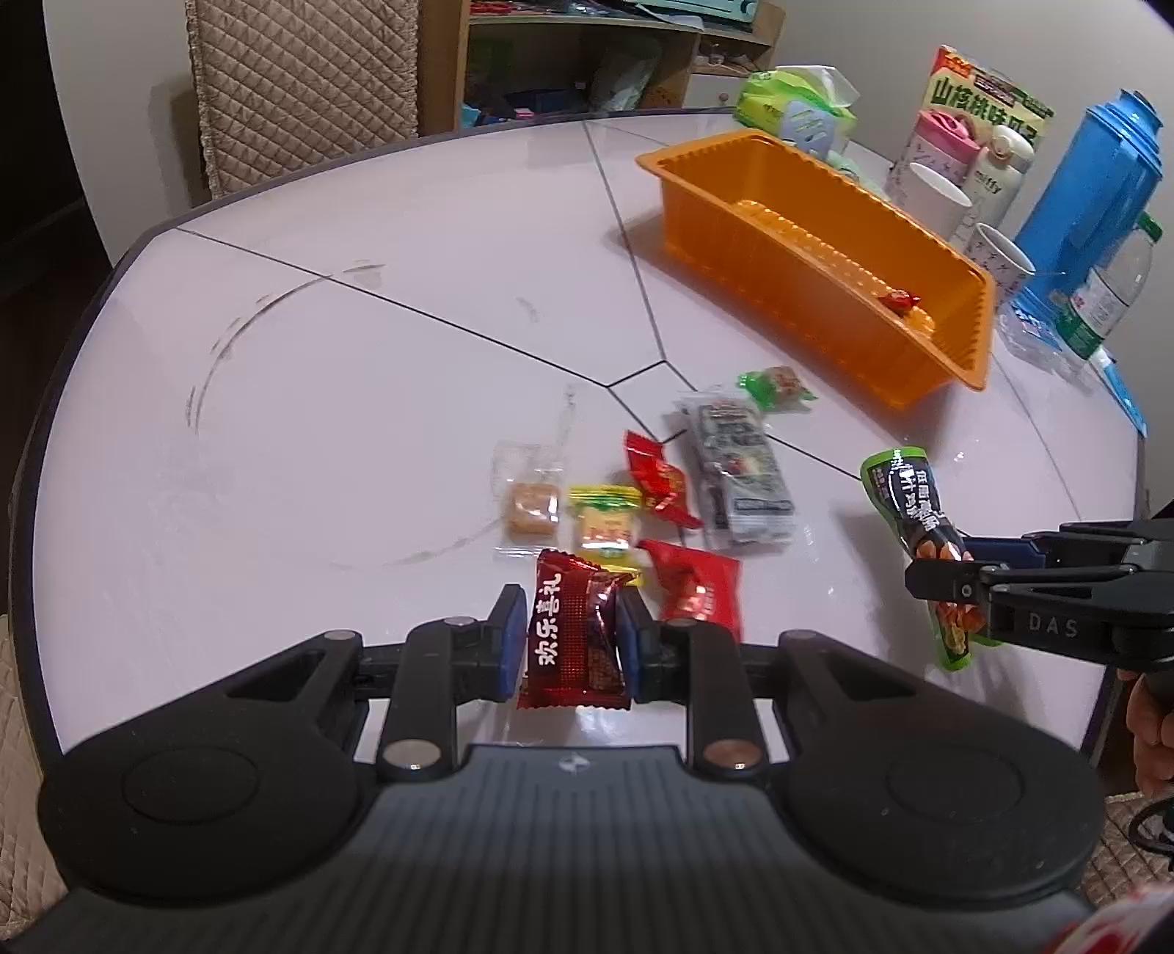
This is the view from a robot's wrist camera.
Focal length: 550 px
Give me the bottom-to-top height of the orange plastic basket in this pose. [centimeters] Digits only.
6.8
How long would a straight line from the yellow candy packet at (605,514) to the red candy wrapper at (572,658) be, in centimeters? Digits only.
10.0
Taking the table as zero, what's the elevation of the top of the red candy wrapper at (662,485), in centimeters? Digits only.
2.6
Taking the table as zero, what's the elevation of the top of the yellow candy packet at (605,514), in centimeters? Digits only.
1.5
